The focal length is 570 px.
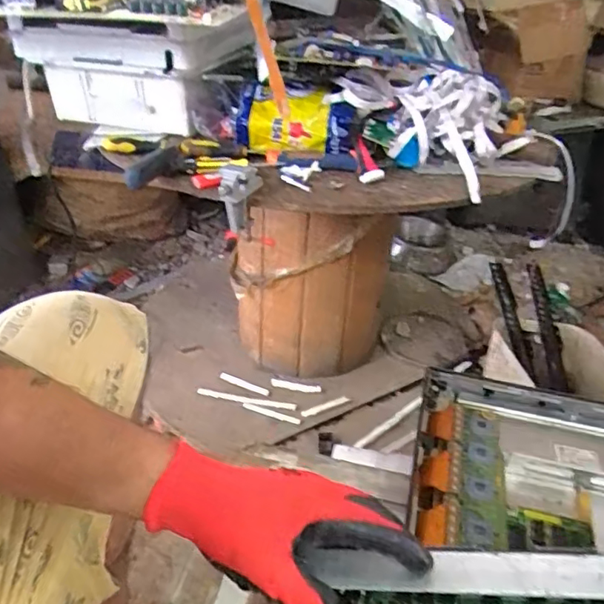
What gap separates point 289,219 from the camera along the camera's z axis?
89.6 cm

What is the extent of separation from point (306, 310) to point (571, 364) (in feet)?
1.681

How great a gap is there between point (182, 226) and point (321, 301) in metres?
0.742

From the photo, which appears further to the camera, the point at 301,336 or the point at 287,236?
the point at 301,336

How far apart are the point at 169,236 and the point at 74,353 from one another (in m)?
1.165

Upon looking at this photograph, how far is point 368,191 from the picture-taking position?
0.699 metres

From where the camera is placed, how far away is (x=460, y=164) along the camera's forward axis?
0.744m

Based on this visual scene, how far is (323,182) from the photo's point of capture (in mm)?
711

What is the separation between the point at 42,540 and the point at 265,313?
2.202 ft

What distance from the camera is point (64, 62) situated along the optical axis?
804 millimetres

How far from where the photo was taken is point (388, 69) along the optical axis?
2.424 ft

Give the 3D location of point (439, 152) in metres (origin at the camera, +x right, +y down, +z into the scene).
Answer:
(0.185, -0.201, 0.759)

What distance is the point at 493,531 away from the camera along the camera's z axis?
1.548 ft

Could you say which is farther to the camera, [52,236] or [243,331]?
[52,236]

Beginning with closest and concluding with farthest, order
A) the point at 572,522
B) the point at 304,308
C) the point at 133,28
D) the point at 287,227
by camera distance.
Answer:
the point at 572,522, the point at 133,28, the point at 287,227, the point at 304,308

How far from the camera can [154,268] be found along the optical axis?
1493 mm

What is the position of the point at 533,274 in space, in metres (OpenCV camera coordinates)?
(0.471, -0.056, 1.153)

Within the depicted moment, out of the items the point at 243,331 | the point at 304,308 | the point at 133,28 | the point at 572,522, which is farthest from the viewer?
the point at 243,331

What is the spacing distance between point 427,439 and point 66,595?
0.345 metres

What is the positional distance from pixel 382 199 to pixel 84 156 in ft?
2.814

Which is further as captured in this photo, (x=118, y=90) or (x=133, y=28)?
(x=118, y=90)

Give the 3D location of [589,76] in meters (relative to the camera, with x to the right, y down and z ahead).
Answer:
(0.786, -0.616, 1.545)

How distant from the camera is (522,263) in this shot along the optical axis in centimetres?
160.3
